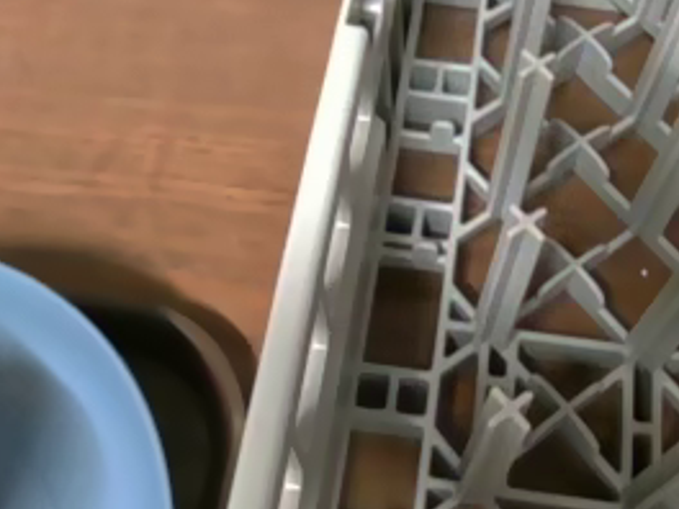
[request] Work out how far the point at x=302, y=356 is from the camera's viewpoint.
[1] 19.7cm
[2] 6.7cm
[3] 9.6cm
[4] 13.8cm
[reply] 1
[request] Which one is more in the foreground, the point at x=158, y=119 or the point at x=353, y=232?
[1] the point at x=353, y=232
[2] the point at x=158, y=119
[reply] 1
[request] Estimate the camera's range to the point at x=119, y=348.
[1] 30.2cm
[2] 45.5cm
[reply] 1
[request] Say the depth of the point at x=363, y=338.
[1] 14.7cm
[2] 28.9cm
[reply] 2
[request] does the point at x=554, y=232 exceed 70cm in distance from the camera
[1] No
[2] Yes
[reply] 1
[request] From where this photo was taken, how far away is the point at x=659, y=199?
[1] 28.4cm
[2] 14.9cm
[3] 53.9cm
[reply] 1
